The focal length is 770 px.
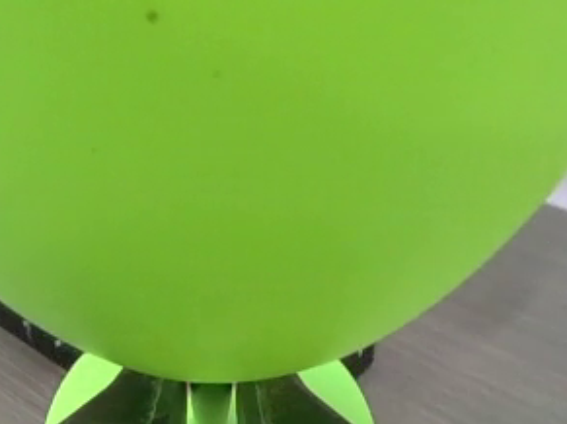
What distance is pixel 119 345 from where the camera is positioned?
0.295 ft

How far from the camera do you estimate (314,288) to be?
7.9cm

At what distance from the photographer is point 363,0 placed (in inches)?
2.18

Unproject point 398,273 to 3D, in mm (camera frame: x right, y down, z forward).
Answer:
(12, 6, 81)

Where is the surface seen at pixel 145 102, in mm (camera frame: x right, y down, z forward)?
(-11, -9, 60)

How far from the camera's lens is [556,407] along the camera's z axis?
452mm

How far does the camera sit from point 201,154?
0.06 meters

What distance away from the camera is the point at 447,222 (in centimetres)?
7.6

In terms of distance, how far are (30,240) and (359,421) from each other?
0.380 ft

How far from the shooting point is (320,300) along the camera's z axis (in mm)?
82

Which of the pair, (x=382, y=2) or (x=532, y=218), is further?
(x=532, y=218)

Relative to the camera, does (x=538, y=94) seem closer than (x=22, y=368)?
Yes

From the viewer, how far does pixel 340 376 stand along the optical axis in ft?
0.60

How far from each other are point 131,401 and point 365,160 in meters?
0.05

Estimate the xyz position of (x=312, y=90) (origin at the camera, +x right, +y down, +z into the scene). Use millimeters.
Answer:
(2, -9, 60)

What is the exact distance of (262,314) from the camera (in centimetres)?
8.2

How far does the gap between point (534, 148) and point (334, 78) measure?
0.078 feet

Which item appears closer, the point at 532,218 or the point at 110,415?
the point at 110,415

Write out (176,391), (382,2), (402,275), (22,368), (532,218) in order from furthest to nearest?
1. (532,218)
2. (22,368)
3. (176,391)
4. (402,275)
5. (382,2)

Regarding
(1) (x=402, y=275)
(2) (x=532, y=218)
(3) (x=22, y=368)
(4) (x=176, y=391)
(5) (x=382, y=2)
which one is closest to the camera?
(5) (x=382, y=2)

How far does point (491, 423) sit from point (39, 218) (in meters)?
0.41

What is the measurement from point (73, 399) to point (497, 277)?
44.0 centimetres
